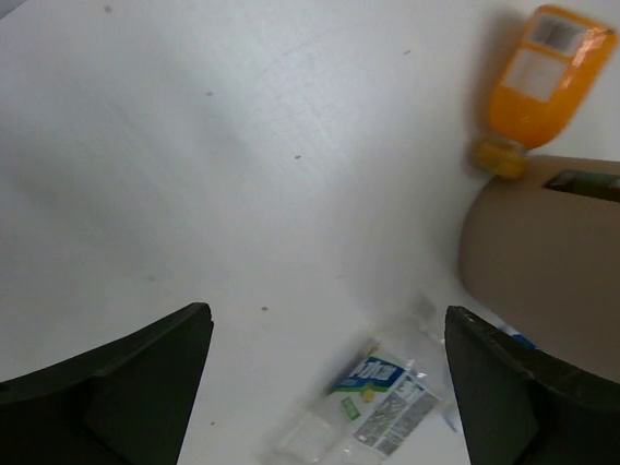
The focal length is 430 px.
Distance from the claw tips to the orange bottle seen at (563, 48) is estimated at 26.3cm.
